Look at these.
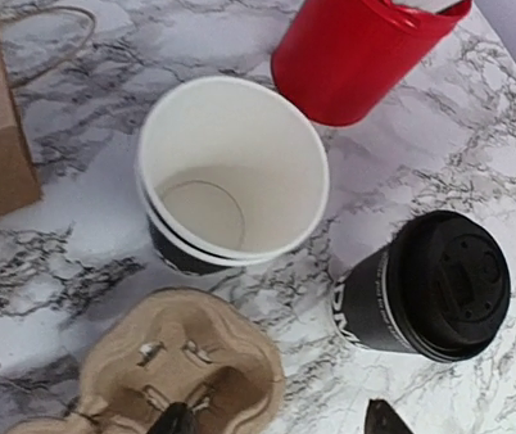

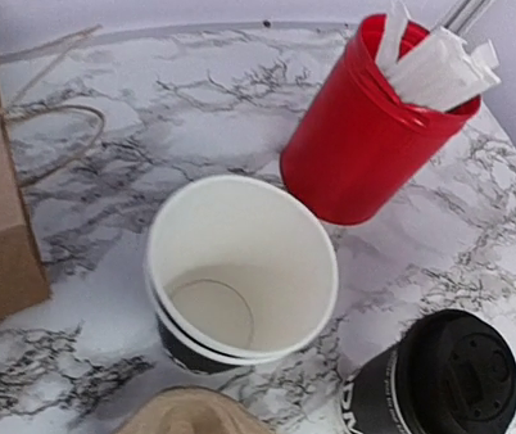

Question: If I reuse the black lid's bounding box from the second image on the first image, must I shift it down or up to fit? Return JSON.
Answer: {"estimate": "up"}

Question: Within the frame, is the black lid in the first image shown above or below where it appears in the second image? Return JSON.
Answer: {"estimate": "above"}

